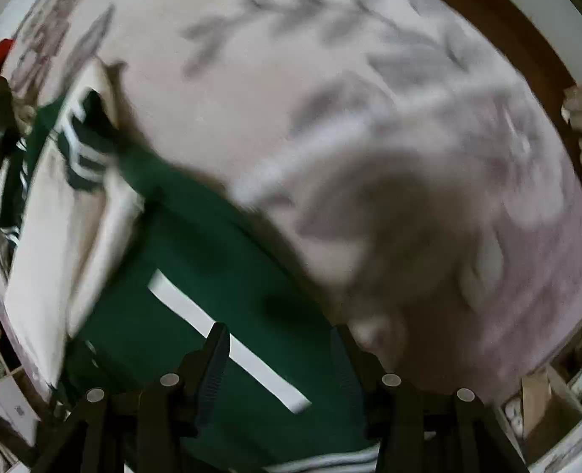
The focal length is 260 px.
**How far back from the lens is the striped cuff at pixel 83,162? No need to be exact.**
0.18 m

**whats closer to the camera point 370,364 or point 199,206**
point 370,364

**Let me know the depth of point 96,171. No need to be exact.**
0.20 m

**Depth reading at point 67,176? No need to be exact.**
0.18 m

